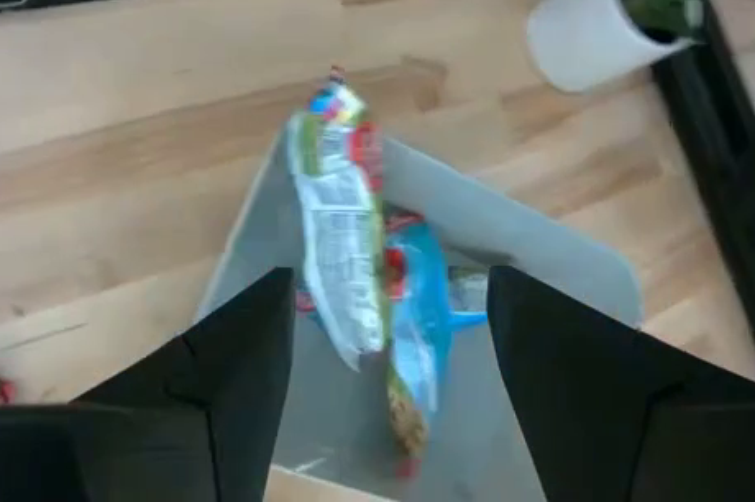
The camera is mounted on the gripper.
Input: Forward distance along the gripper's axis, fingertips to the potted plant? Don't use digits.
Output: twenty-two centimetres
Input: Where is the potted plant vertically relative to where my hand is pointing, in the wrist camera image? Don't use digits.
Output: up by five centimetres
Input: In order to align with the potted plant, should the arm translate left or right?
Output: right
